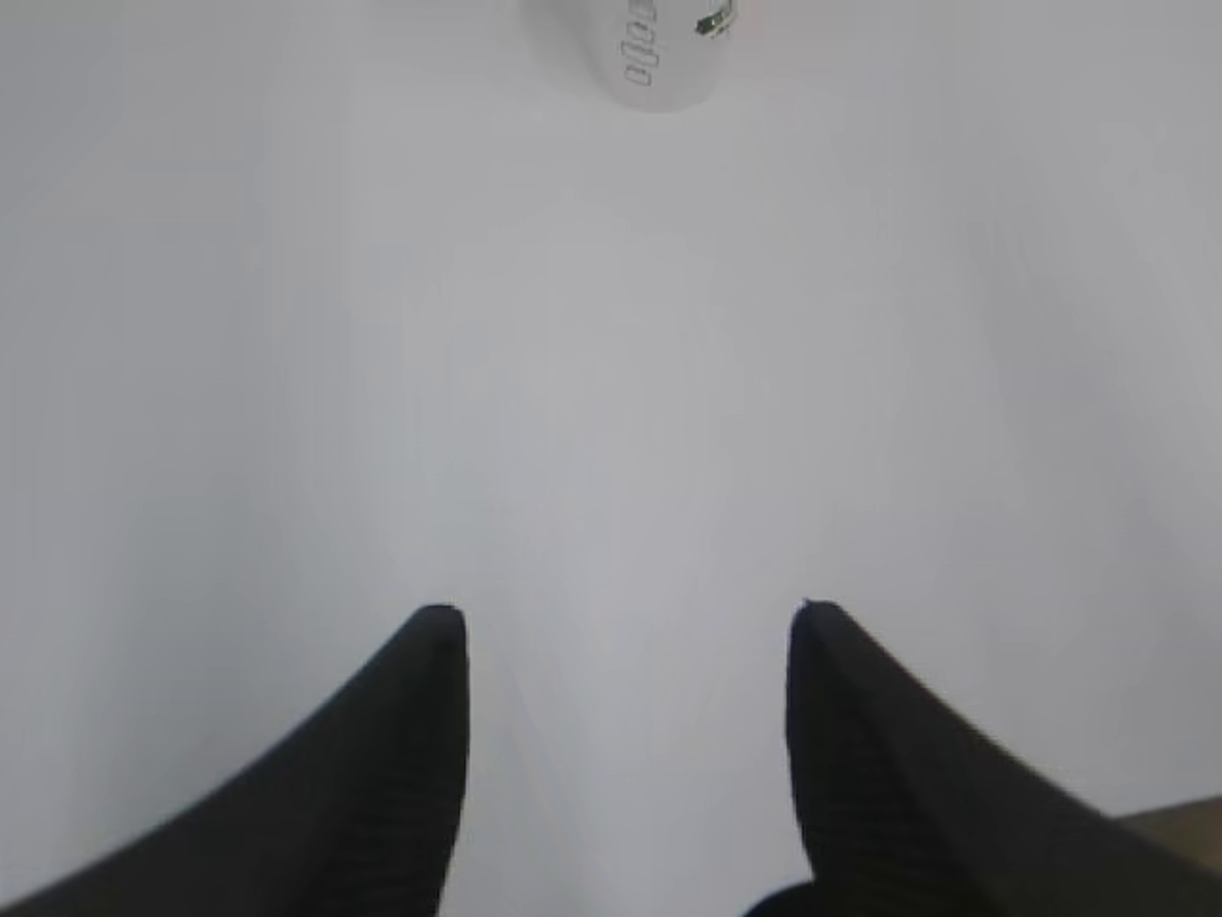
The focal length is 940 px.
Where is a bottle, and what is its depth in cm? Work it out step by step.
Location: (659, 46)
Edges: (600, 55), (724, 55)
Span in the image = 724 - 600 = 124 px
Actual span ≈ 5.6 cm
Depth = focal length × actual span / span in the image = 940 × 5.6 / 124 = 42.5 cm
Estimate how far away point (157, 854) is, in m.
0.068
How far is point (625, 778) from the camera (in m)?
0.310
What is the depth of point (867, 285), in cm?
40.0
